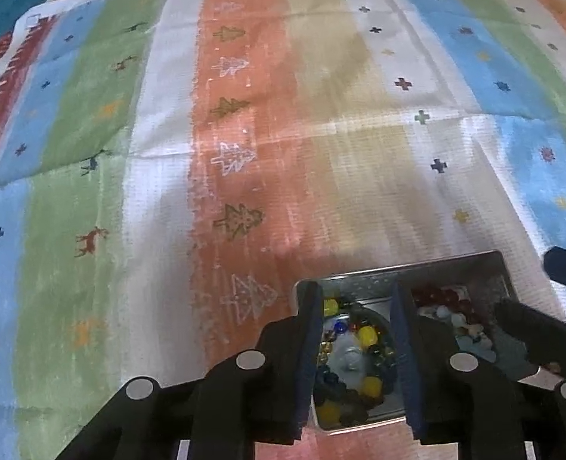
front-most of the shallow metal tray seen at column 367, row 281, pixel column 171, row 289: The shallow metal tray seen at column 367, row 281.
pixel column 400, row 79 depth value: 37.0 centimeters.
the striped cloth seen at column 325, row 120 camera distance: 34.6 centimeters.
